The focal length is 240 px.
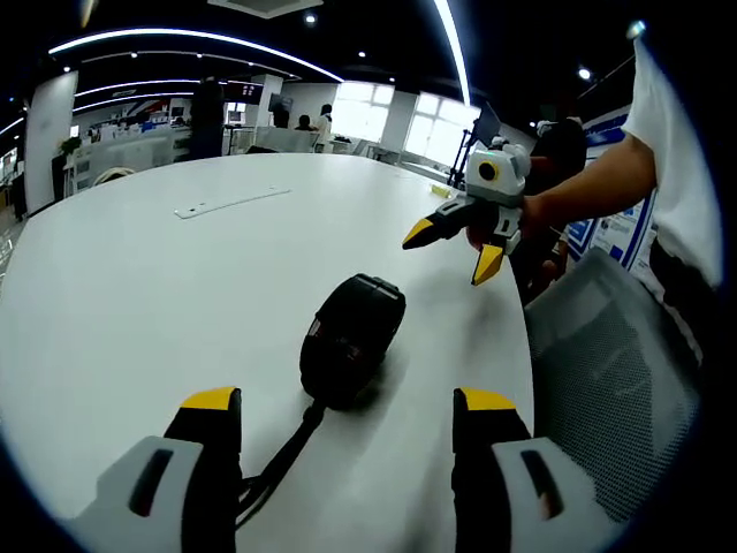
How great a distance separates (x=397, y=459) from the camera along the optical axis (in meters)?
0.14

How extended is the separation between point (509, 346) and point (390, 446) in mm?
217

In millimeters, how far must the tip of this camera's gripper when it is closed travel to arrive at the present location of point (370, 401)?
66

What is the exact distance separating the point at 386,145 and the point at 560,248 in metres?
4.90

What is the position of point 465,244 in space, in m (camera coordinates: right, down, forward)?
(0.263, -0.092, 0.555)

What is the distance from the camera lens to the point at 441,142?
469.0 centimetres

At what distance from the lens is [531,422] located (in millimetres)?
170

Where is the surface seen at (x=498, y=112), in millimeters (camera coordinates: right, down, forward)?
(3001, -3676, 3645)

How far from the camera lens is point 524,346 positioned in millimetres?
273

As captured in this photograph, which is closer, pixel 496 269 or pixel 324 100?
pixel 496 269

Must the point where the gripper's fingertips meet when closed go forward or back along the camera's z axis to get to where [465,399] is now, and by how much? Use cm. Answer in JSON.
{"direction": "back", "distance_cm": 2.2}

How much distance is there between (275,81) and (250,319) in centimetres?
740.3

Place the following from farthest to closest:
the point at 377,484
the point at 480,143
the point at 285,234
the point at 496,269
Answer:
the point at 480,143, the point at 285,234, the point at 496,269, the point at 377,484

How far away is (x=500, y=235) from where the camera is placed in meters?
0.24

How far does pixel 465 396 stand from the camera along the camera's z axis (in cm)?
9.6

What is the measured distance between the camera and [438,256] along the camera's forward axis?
44.1 cm

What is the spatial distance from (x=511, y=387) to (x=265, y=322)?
0.27m

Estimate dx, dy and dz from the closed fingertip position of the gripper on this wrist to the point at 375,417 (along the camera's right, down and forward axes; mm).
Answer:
(9, 43, 45)

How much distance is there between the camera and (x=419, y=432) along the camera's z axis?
156 millimetres

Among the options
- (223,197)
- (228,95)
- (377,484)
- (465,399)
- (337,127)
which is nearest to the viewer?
(465,399)

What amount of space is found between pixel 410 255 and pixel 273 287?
9.72 inches

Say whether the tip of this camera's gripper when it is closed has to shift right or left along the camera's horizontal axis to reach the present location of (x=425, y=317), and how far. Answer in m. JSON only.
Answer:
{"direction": "right", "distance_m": 0.074}

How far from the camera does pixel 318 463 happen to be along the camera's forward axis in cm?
12.2

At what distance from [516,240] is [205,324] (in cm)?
34.5

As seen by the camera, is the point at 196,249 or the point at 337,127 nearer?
the point at 196,249

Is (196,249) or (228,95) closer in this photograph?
(196,249)

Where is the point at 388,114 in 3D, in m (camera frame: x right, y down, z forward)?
(0.709, -4.090, 4.881)
